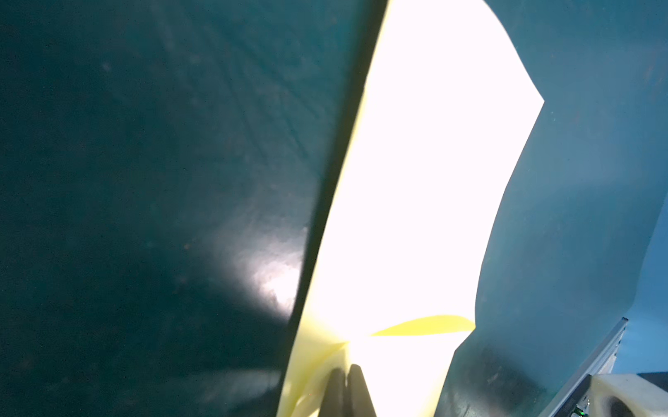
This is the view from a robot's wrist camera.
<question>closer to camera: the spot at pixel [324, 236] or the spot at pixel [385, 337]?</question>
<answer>the spot at pixel [324, 236]</answer>
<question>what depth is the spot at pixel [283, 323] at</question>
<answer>8.4cm</answer>
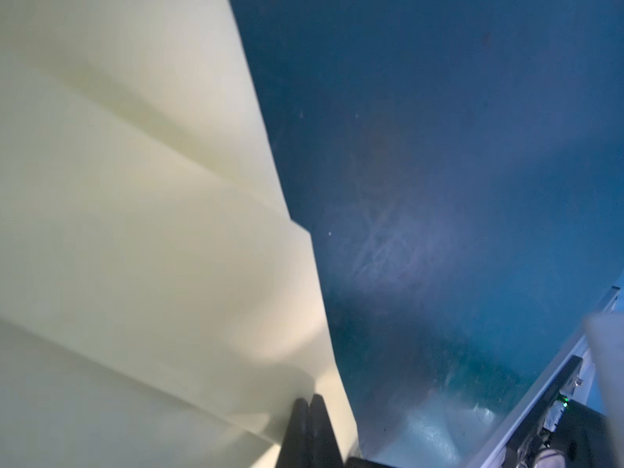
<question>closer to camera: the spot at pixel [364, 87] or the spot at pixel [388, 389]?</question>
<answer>the spot at pixel [364, 87]</answer>
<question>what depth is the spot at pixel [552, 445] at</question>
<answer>28.2cm</answer>
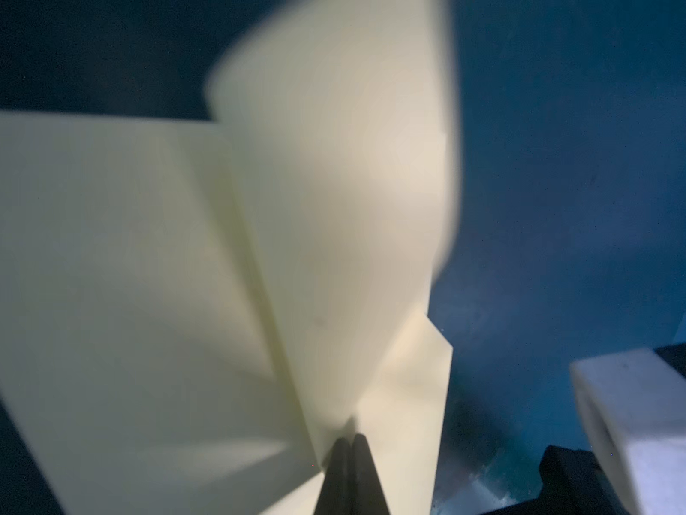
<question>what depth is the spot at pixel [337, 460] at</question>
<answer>7.6cm</answer>
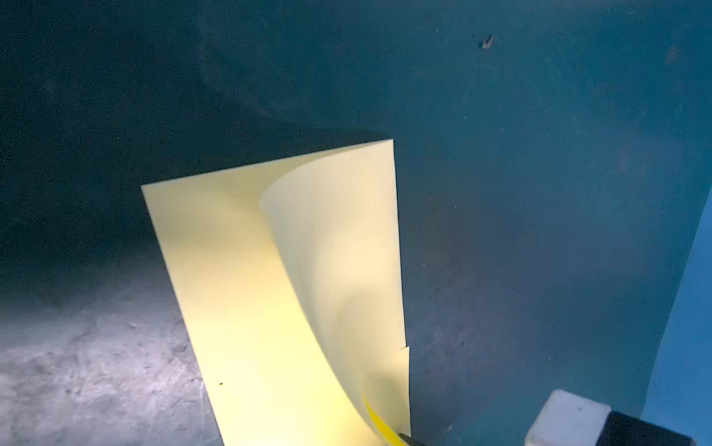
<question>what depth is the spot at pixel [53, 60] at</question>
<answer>11.6cm</answer>
